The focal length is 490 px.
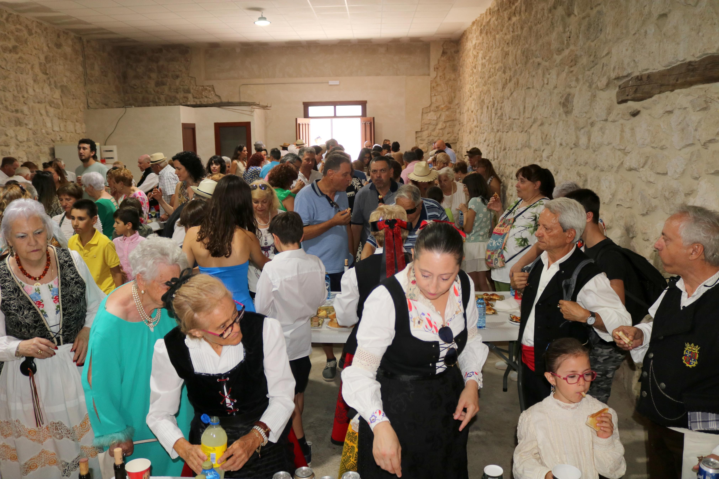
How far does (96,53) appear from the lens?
1230 centimetres

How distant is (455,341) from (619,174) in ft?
9.45

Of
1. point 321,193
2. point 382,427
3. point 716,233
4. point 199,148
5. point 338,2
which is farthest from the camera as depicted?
point 199,148

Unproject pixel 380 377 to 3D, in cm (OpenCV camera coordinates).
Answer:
(8, 52, 185)

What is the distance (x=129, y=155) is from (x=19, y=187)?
8984 mm

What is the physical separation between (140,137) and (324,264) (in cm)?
966

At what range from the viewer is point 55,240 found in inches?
102

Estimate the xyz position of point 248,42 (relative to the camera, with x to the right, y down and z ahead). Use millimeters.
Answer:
(-2890, -5123, 12844)

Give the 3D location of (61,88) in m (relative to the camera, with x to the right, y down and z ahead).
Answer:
(-6.61, -3.35, 10.96)

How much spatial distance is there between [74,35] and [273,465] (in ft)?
41.5

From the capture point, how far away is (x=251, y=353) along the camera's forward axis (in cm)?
185

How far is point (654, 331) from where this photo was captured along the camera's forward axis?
2.08 metres

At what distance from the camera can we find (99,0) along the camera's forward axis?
8.59 m

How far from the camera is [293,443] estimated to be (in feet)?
7.41

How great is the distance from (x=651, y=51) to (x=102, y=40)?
501 inches

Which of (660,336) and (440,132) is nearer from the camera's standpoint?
(660,336)

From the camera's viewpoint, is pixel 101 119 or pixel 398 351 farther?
pixel 101 119

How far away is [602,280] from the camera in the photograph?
231cm

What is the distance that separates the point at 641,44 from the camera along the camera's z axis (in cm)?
355

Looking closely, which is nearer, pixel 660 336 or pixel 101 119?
pixel 660 336

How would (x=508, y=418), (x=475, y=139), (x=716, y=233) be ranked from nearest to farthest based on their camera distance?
(x=716, y=233)
(x=508, y=418)
(x=475, y=139)

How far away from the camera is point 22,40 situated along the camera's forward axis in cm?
957

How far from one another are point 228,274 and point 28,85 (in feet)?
31.4
